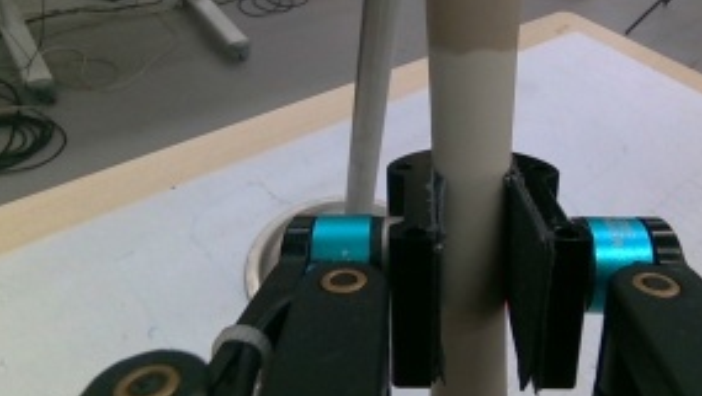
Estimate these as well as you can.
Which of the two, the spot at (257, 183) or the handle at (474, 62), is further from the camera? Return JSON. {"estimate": "spot at (257, 183)"}
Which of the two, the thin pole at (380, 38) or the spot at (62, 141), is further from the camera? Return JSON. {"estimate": "spot at (62, 141)"}
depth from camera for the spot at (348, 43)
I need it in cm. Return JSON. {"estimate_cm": 199.5}
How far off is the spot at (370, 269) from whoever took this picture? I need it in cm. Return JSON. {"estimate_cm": 7.2}
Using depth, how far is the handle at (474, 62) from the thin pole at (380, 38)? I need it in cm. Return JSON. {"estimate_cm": 18.6}
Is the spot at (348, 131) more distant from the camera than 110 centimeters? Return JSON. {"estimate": false}
